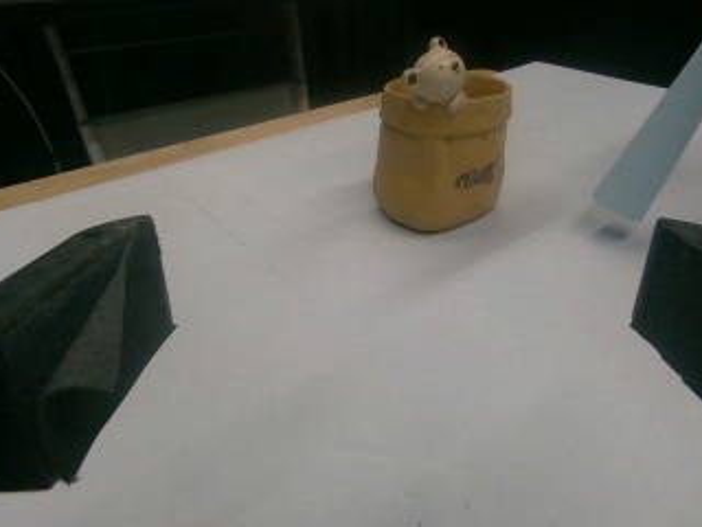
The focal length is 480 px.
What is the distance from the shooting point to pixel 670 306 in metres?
0.080

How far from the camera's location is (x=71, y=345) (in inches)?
2.60

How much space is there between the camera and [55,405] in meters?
0.063

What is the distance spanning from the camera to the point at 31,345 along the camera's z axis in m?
0.059

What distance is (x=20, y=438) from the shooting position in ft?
0.192

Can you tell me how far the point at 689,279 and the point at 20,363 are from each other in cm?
9.8

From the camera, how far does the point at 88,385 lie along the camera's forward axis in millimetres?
67

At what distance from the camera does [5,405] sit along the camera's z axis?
57 millimetres

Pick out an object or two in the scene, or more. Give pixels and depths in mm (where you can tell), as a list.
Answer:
- pot (442, 150): 370 mm
- brush handle (670, 121)

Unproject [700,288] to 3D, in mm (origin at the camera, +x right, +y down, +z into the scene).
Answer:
(57, 4, 74)

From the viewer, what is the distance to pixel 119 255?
77 millimetres

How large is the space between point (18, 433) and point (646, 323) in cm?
9.9

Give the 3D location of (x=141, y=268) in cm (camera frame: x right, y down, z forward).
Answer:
(-3.5, 0.1, 8.3)
